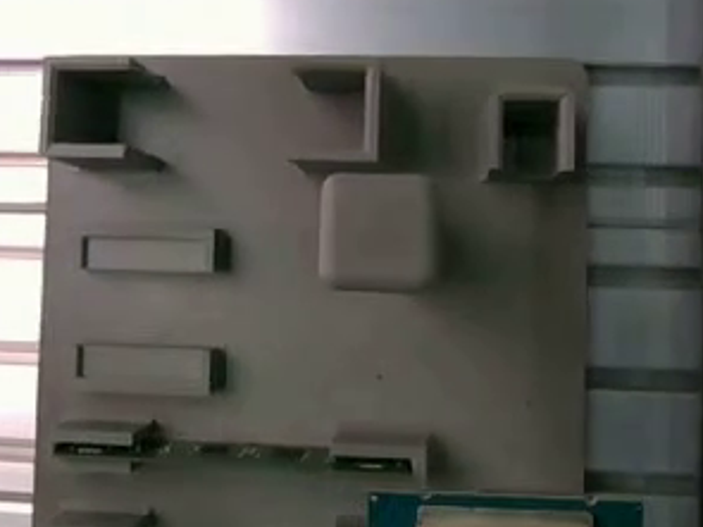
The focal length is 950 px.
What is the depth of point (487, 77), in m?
0.371
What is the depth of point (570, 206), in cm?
36.5
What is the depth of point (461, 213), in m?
0.368
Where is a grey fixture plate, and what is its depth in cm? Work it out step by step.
Pixel: (227, 394)
Endpoints: (43, 317), (586, 322)
Size in pixels = √((586 - 43)² + (322 - 317)²) = 543 px
Real size ≈ 21.6 cm
Depth = focal length · real size / size in pixels = 950 · 21.6 / 543 = 37.8 cm
